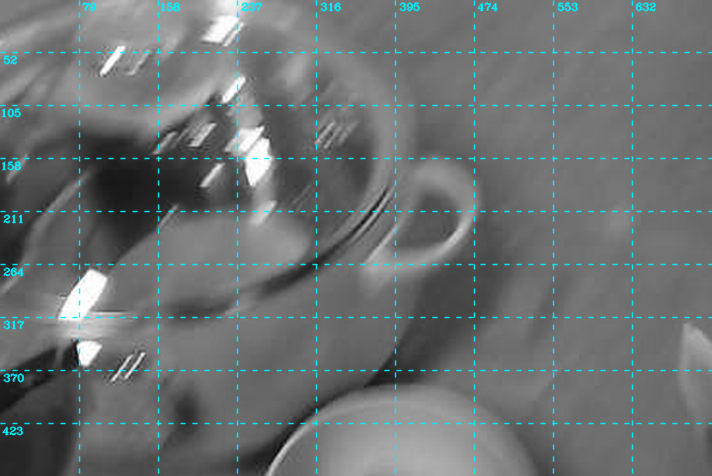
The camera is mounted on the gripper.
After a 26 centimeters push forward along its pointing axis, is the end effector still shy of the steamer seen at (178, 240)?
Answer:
Yes
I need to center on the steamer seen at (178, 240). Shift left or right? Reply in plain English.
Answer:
Left, I think.
